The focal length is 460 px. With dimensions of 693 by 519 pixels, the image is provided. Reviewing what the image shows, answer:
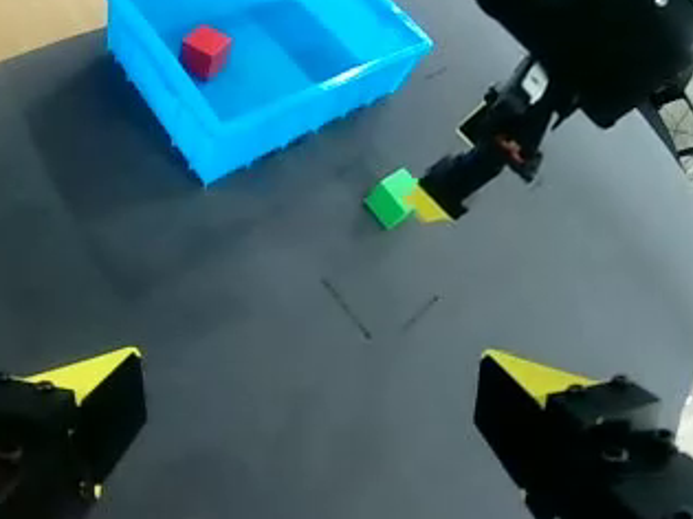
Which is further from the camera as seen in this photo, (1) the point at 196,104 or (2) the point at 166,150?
(2) the point at 166,150

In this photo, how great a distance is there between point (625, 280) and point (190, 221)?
1.477 feet

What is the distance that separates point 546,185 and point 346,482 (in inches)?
14.03

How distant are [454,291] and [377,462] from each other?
144 millimetres

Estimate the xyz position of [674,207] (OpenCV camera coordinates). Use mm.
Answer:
(509, -57, 584)

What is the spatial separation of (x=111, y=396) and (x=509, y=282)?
0.350 m

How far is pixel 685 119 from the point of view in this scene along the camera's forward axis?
2.112m

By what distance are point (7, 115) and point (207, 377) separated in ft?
0.791

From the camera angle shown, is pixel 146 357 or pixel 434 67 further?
pixel 434 67

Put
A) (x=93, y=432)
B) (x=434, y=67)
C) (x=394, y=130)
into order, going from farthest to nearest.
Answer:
(x=434, y=67) → (x=394, y=130) → (x=93, y=432)

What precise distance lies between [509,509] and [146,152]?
377 millimetres

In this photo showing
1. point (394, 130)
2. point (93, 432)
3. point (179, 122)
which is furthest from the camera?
point (394, 130)

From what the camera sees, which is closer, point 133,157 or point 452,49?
point 133,157

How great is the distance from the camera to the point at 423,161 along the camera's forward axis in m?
0.399

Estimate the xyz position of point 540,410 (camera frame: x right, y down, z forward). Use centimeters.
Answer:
(3.9, 3.1, 8.5)

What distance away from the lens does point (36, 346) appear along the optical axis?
0.226 m

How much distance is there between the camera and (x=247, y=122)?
0.848 feet

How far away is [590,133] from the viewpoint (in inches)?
21.75

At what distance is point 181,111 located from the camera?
27.5 centimetres

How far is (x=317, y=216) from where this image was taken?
0.335 meters

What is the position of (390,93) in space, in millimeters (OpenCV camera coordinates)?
(43, -156, 419)

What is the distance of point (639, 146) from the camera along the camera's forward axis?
2.004 feet

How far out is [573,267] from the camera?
42.5 cm
